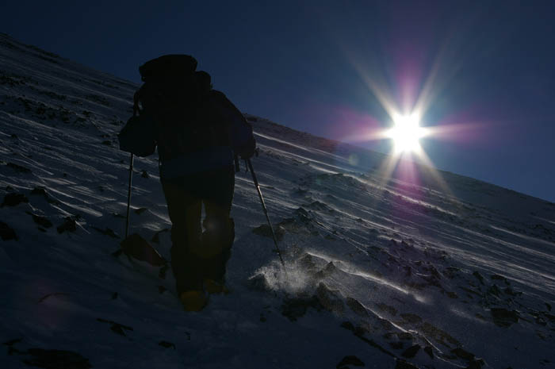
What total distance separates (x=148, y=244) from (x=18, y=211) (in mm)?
1304

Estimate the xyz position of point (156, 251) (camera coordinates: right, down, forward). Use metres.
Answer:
(-1.33, 0.74, 3.50)

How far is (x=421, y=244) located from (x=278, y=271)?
419 centimetres

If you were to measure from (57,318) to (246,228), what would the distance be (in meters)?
3.02

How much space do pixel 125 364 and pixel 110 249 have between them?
1.69 meters

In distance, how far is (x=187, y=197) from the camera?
302 centimetres

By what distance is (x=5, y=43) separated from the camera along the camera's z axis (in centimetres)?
3288

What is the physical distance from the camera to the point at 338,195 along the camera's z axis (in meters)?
9.84

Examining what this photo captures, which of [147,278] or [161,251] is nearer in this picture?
[147,278]

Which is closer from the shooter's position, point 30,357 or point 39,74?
point 30,357

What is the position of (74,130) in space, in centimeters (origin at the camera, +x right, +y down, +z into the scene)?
(-571, -151, 894)

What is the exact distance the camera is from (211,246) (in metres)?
3.12

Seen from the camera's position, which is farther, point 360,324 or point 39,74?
point 39,74

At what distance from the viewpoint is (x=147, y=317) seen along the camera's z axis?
101 inches

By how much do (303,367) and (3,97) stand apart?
11437mm

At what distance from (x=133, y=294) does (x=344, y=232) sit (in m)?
4.05

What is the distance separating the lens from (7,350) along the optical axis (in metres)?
1.70

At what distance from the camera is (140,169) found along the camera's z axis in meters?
7.14

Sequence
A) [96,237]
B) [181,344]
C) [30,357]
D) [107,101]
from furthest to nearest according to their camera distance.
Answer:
[107,101] > [96,237] > [181,344] > [30,357]

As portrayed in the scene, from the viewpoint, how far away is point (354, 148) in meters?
40.3

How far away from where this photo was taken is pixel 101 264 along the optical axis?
303 centimetres

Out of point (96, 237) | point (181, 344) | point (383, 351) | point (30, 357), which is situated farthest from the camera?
point (96, 237)

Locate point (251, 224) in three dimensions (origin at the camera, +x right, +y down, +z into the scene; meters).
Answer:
(-0.42, 0.66, 5.17)
